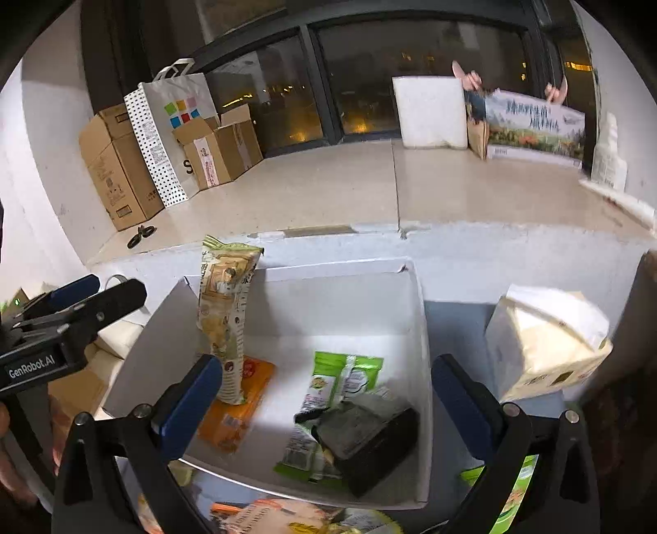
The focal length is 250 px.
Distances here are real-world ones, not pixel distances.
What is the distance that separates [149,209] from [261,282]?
1.923 ft

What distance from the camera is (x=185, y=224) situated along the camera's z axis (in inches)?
17.41

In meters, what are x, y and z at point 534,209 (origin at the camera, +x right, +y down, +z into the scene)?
(0.274, -0.097, 0.233)

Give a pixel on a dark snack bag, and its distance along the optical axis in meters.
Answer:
(366,436), 0.152 meters

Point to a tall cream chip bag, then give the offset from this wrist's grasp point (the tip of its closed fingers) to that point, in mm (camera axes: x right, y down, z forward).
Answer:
[226, 312], offset (-94, -9, 96)

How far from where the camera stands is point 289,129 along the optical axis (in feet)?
2.327

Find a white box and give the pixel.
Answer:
(415, 312)

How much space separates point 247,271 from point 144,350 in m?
0.157

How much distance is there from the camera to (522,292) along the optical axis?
172 mm

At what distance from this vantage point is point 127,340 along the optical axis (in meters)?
0.599

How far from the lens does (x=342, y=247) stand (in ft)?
0.975

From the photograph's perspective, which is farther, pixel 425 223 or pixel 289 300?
pixel 289 300

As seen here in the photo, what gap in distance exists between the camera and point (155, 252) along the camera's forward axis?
0.391m

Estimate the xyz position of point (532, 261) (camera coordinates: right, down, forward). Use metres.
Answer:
(0.260, -0.029, 0.235)

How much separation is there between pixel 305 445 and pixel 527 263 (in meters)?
0.329

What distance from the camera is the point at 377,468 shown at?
14.3 cm

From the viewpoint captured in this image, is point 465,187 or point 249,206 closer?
point 465,187

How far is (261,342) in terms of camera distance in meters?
0.335

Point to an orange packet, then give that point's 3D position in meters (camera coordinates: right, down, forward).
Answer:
(234,407), at (-0.103, 0.142, 0.253)

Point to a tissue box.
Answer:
(542, 341)

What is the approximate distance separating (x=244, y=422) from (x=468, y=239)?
12.74 inches
